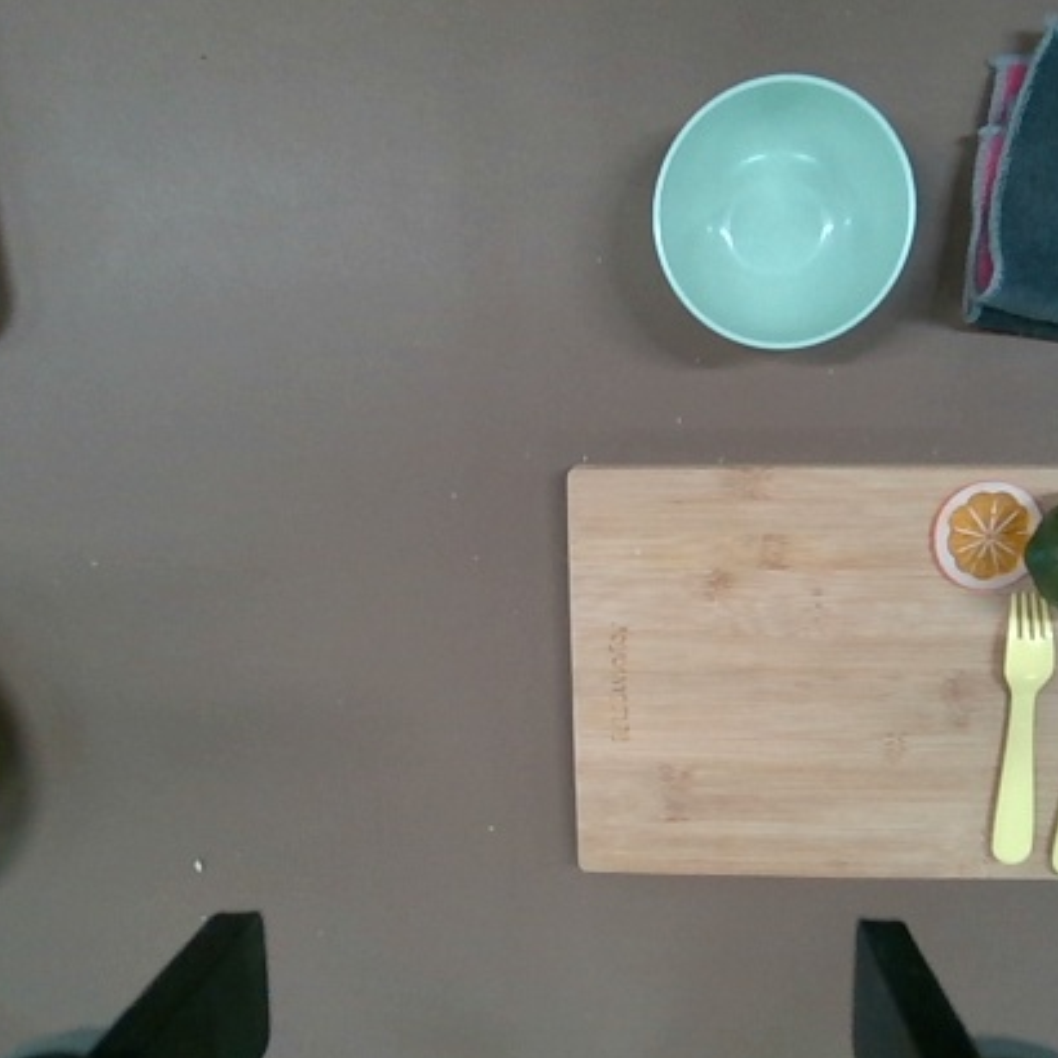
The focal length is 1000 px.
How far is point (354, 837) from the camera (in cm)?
60.8
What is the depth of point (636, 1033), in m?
0.63
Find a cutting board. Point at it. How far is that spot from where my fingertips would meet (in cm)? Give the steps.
Where the fingertips would meet: pixel (570, 943), depth ≈ 16.4 cm
Cutting board: pixel (837, 667), depth ≈ 55.1 cm
Forward = object depth - fingertip depth = 55.1 - 16.4 = 38.7 cm
Right of the fingertips ≈ 12.2 cm
Down from the fingertips ≈ -1.2 cm
Total distance = √(forward² + right² + down²) = √(38.7² + 12.2² + (-1.2)²) = 40.6 cm
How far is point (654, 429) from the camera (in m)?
0.54
